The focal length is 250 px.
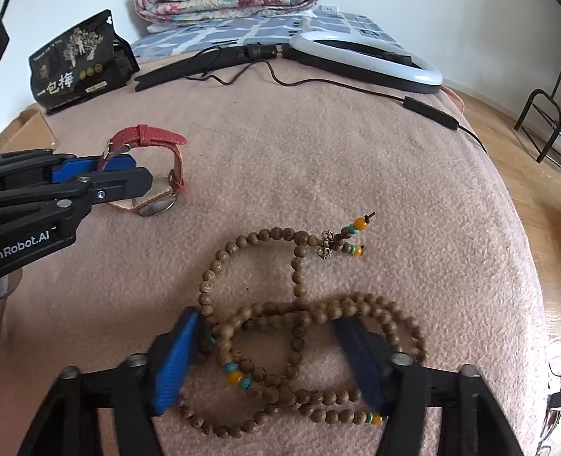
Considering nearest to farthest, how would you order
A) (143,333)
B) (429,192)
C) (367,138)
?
1. (143,333)
2. (429,192)
3. (367,138)

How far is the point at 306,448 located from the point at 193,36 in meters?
0.820

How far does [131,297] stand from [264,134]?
153 millimetres

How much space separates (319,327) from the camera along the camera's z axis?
0.107 meters

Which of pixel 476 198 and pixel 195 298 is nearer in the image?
pixel 195 298

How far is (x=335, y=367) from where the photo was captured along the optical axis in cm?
9.8

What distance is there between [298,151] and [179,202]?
0.300ft

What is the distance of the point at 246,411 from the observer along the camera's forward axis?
0.087 metres

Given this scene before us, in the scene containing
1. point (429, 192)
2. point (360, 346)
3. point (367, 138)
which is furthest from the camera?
point (367, 138)

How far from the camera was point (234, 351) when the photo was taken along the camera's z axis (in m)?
0.098

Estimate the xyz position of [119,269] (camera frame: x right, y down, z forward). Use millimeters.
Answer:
(-95, 23, 125)

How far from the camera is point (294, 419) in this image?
85mm

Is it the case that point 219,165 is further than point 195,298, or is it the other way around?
point 219,165

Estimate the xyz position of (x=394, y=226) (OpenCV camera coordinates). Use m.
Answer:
(0.069, -0.002, 0.141)

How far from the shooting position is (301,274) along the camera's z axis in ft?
0.380

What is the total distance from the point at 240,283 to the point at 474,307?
0.449ft

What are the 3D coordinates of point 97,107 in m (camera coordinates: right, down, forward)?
(-0.274, -0.191, 0.273)

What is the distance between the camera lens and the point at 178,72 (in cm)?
28.1

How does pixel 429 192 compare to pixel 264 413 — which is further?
pixel 429 192

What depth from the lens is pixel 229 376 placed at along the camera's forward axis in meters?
0.089

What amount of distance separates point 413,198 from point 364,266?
6.7cm

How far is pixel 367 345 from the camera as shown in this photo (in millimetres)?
81

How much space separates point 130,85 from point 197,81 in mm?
141
